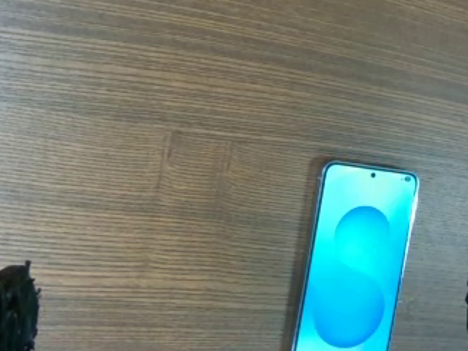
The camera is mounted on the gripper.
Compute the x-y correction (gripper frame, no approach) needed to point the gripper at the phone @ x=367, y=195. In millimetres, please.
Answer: It's 69 millimetres right and 99 millimetres down in the gripper's frame.
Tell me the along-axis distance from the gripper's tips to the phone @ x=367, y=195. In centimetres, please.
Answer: The phone @ x=367, y=195: 18.3 centimetres.
